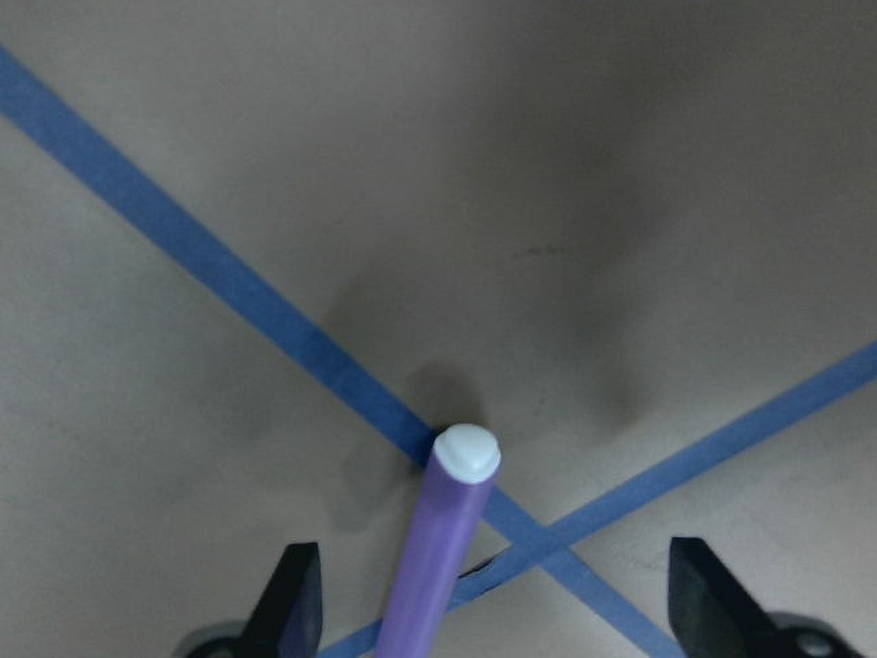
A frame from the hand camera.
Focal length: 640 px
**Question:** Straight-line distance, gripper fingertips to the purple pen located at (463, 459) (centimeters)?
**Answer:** About 3.6 cm

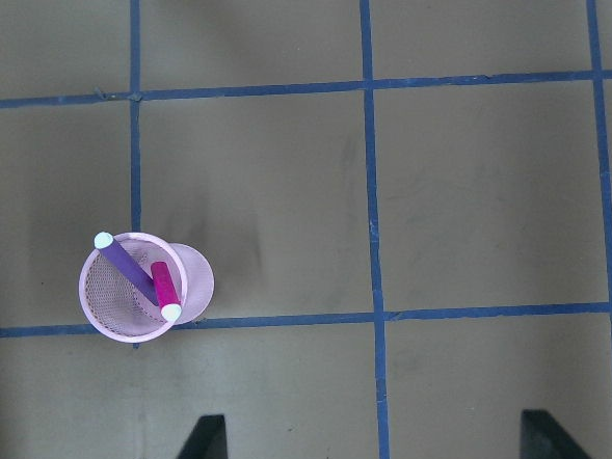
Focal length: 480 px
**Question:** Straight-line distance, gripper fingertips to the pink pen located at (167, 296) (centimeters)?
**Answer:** About 27.9 cm

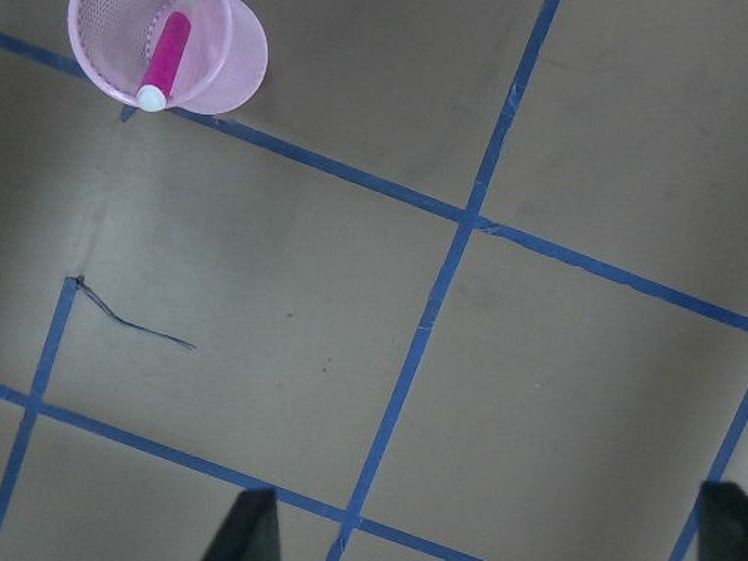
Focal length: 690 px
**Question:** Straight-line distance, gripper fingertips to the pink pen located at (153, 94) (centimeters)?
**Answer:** About 29.5 cm

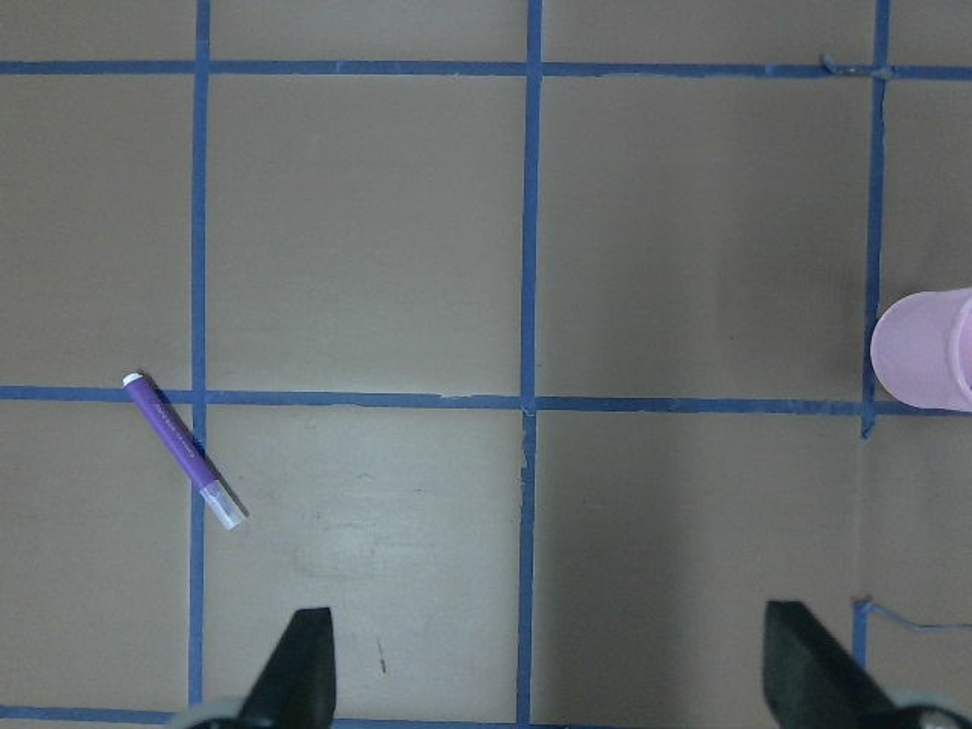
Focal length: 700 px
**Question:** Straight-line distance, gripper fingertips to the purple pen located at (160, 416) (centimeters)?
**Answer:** About 43.6 cm

